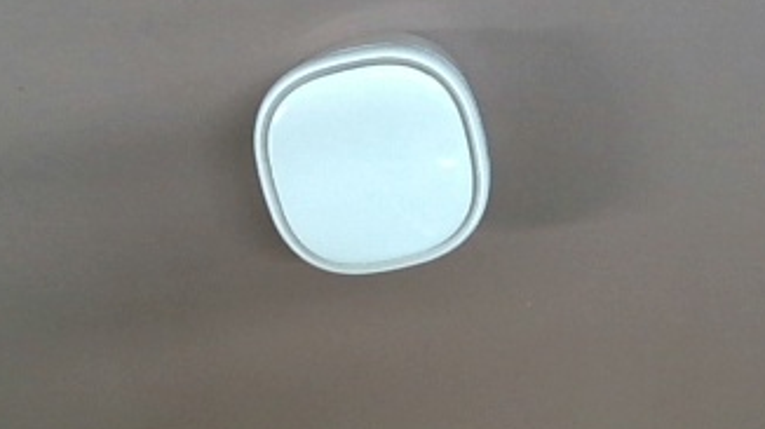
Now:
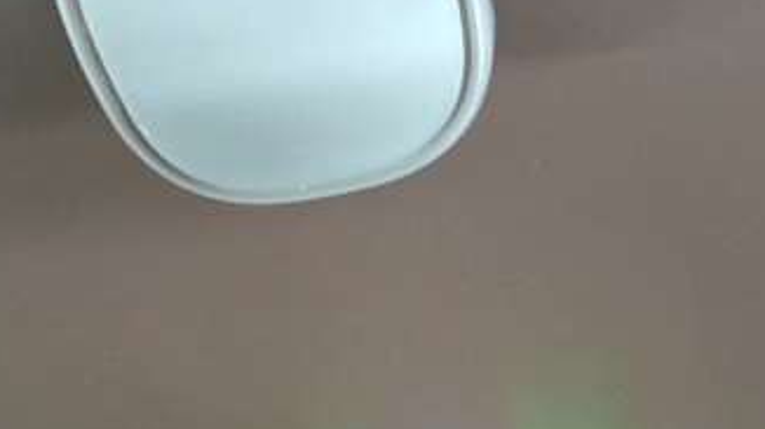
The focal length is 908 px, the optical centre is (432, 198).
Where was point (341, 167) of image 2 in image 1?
[401, 249]
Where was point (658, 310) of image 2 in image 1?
[627, 428]
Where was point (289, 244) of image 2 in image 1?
[355, 366]
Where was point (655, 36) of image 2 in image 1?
[602, 211]
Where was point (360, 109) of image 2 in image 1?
[413, 211]
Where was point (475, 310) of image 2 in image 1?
[489, 425]
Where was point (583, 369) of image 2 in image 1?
out of view
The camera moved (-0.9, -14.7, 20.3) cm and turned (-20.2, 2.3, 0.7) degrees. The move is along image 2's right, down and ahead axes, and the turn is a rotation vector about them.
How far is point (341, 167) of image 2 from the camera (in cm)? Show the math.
Same point in image 1: (401, 249)
Lens distortion: small
With the camera's turn undone = (401, 249) rotated by (20.2, -2.3, -0.7) degrees = (360, -79)
Shift in y = -79 − 167 = -246 px
Pixels from centre = -79 − 198 = -277 px
Depth = (focal length × move down − pixels from centre × move ahead) ÷ shift = (908 × (-14.7) − (-277) × 20.3) ÷ (-246) = (-13347.6 − (-5623.1)) ÷ (-246) = -7724.5 ÷ (-246) = 31.4 cm
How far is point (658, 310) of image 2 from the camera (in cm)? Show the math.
Same point in image 1: (627, 428)
Lens distortion: small
With the camera's turn undone = (627, 428) rotated by (20.2, -2.3, -0.7) degrees = (585, 100)
Shift in y = 100 − 310 = -210 px
Pixels from centre = 100 − 198 = -98 px
Depth = (focal length × move down − pixels from centre × move ahead) ÷ shift = (908 × (-14.7) − (-98) × 20.3) ÷ (-210) = (-13347.6 − (-1989.4)) ÷ (-210) = -11358.2 ÷ (-210) = 54.1 cm
